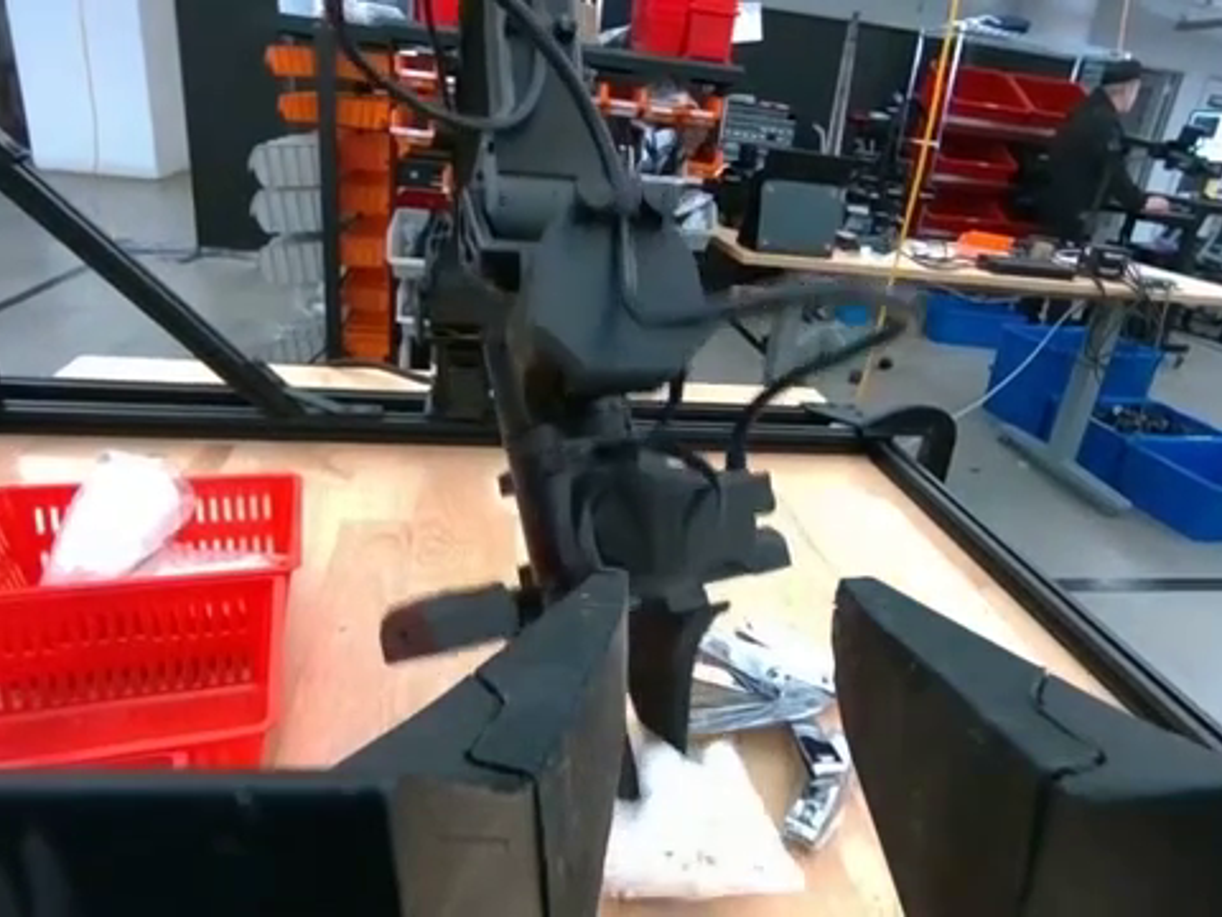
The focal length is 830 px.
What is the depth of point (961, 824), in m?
0.07
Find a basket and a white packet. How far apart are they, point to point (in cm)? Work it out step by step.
Basket: pixel (113, 676), depth ~ 37.8 cm
White packet: pixel (128, 510), depth ~ 38.8 cm
Gap in the image plane ~ 7.6 cm
Depth gap = 38.8 - 37.8 = 1.0 cm
Straight-line distance = sqrt(gap in the image plane**2 + depth gap**2) = sqrt(7.6**2 + 1.0**2) = 7.7 cm
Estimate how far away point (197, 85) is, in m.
3.62
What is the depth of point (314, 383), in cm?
73.8
